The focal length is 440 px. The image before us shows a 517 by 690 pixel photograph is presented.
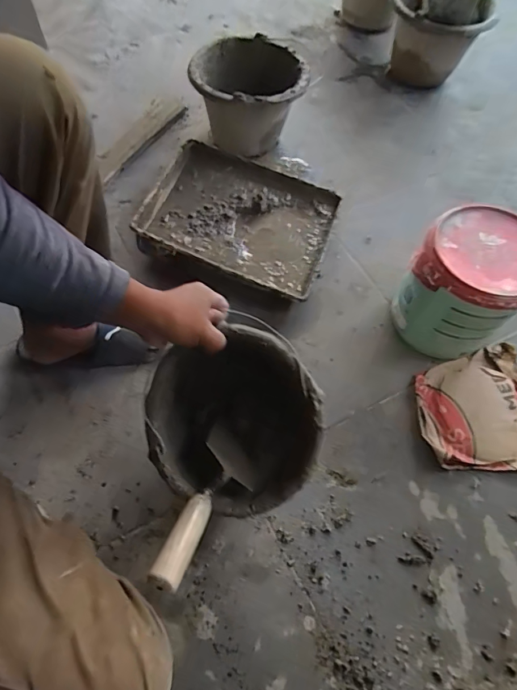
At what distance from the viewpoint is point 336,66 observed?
4.122ft

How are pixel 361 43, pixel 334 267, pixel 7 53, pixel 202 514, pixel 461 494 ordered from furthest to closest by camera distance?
1. pixel 361 43
2. pixel 334 267
3. pixel 461 494
4. pixel 202 514
5. pixel 7 53

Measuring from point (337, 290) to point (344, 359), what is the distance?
0.16 metres

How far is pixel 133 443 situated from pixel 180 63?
41.38 inches

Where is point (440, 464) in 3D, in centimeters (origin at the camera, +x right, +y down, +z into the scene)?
(28.6, 19.1, 69.9)

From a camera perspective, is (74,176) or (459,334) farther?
(459,334)

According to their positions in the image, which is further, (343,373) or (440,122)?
(440,122)

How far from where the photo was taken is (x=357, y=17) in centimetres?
132.0

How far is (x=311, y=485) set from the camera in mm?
682

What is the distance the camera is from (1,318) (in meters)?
0.76

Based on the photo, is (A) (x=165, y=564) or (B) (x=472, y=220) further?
(B) (x=472, y=220)

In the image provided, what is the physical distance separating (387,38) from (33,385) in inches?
52.36

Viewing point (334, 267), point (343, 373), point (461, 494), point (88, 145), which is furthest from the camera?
point (334, 267)

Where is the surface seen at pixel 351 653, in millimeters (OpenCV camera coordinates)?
(124, 416, 573)

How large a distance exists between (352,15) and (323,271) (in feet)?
3.05

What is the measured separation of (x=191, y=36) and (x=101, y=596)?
1.38 metres

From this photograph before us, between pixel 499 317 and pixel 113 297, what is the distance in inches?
22.31

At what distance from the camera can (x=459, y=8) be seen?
40.08 inches

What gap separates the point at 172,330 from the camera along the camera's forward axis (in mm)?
475

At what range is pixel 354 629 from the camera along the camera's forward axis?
58.8cm

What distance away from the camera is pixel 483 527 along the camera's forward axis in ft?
2.18

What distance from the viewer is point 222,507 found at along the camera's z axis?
56.2 cm

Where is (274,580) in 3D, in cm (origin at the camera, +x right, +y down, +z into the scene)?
(2.2, 33.9, 61.2)
